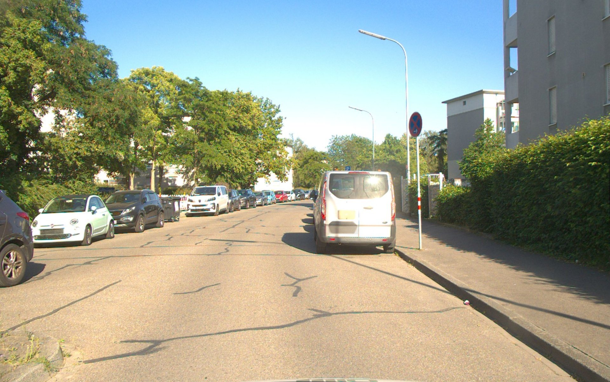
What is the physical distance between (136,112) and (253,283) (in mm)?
20555

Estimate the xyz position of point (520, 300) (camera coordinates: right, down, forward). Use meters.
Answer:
(2.74, 1.39, 6.68)

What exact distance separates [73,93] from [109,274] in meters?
18.5

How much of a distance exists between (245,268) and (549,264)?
568 centimetres

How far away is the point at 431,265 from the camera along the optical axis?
9.84 meters

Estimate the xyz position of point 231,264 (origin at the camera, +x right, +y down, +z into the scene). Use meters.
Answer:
(-1.66, 1.53, 10.83)

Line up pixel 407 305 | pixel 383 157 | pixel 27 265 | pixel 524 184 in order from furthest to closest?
pixel 383 157 → pixel 524 184 → pixel 27 265 → pixel 407 305

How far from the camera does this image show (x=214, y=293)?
770cm

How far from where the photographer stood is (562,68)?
20.0m

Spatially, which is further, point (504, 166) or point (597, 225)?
point (504, 166)

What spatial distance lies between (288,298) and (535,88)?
19.1 metres

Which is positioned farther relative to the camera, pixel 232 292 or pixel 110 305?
pixel 232 292

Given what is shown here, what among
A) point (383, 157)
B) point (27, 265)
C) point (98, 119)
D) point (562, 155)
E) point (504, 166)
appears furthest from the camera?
point (383, 157)

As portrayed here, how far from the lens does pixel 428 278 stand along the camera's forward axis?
29.8 ft

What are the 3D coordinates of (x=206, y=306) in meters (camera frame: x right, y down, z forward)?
(-1.39, 1.52, 6.92)

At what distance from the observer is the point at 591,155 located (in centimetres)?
924

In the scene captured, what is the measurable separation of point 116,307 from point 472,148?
254ft

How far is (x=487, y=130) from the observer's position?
78.8 meters

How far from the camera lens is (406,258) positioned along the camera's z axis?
38.7ft

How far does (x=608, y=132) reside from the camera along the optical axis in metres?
9.19

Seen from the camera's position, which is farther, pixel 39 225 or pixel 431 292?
pixel 39 225

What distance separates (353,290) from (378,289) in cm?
40

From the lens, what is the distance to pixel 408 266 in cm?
1055
